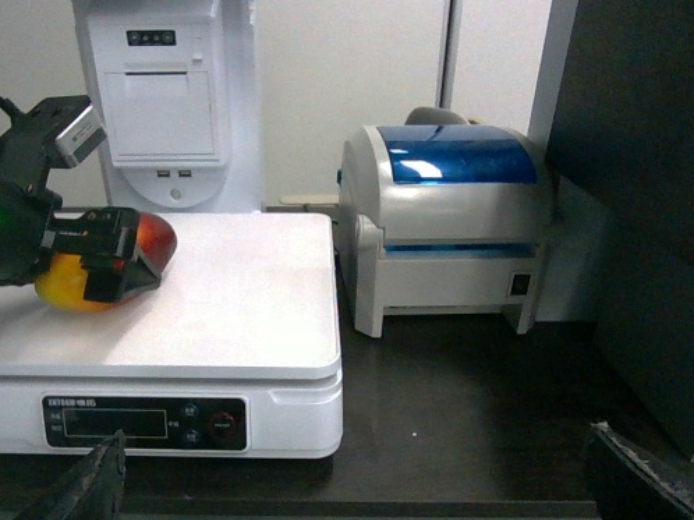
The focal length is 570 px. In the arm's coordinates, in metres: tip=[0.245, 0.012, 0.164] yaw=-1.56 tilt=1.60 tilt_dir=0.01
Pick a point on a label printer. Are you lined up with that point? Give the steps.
Label printer: pixel (446, 225)
Where the gripper would land if it went straight down: below the image
Error right in the image: about 0.113 m
Error up in the image: about 0.392 m
Image right, in the arm's axes = (cos(yaw), sin(yaw)) = (cos(-1.56), sin(-1.56)) = (0.011, -1.000)
Image up, in the arm's axes = (-sin(yaw), cos(yaw)) = (1.000, 0.011)
Move = error right * image right + error up * image up = 0.113 * (0.011, -1.000) + 0.392 * (1.000, 0.011) = (0.393, -0.109) m
Goal = tip + move = (0.245, 0.012) + (0.393, -0.109) = (0.638, -0.097) m
Distance to move = sqrt(0.393^2 + (-0.109)^2) = 0.408 m
Lined up (within 0.02 m)? 0.408 >= 0.02, so no
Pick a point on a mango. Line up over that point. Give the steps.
Mango: pixel (67, 283)
Where the gripper would land if it went straight down: below the image
Error right in the image: about -0.163 m
Error up in the image: about 0.257 m
Image right, in the arm's axes = (cos(yaw), sin(yaw)) = (cos(-1.56), sin(-1.56)) = (0.011, -1.000)
Image up, in the arm's axes = (-sin(yaw), cos(yaw)) = (1.000, 0.011)
Move = error right * image right + error up * image up = -0.163 * (0.011, -1.000) + 0.257 * (1.000, 0.011) = (0.255, 0.166) m
Goal = tip + move = (0.245, 0.012) + (0.255, 0.166) = (0.500, 0.178) m
Distance to move = sqrt(0.255^2 + 0.166^2) = 0.304 m
Lined up to begin with (within 0.02 m)? 0.304 >= 0.02, so no
